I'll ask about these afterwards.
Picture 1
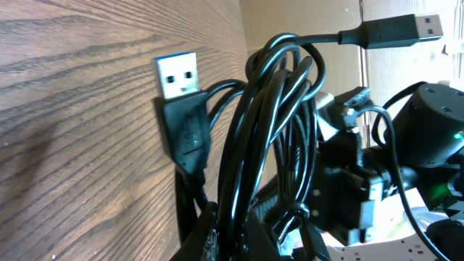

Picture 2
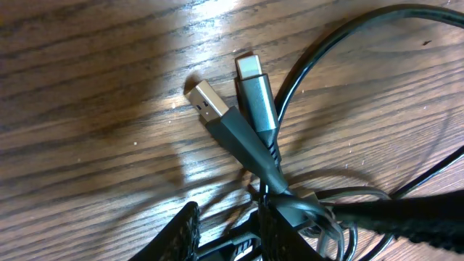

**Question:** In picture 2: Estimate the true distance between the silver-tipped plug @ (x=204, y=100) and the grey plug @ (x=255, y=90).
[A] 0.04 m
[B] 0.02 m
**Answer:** B

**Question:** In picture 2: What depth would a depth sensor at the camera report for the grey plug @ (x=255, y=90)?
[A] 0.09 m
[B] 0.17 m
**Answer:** A

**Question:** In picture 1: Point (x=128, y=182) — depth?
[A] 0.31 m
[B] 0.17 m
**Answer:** B

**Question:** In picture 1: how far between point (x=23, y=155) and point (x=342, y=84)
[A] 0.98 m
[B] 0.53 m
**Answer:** A

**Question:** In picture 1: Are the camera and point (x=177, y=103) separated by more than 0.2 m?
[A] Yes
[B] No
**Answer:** B

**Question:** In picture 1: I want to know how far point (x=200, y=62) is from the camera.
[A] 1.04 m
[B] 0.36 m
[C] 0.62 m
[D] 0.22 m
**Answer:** B

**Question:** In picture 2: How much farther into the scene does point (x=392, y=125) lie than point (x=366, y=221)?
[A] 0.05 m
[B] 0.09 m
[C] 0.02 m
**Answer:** A

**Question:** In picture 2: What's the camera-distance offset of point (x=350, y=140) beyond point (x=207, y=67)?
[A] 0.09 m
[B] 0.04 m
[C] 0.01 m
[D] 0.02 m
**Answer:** B

